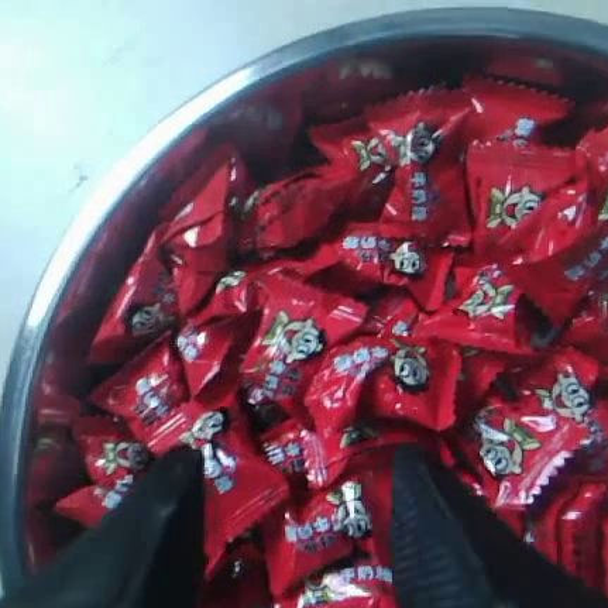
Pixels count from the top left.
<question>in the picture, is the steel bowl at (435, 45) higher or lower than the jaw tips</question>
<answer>higher</answer>
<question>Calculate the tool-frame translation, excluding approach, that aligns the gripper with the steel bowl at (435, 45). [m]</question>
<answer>right: 0.036, up: 0.072</answer>
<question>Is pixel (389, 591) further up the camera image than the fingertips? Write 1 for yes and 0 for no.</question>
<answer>0</answer>
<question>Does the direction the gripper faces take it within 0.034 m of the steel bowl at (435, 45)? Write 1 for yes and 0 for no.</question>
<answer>0</answer>
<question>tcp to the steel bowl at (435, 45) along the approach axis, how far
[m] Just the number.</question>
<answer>0.092</answer>
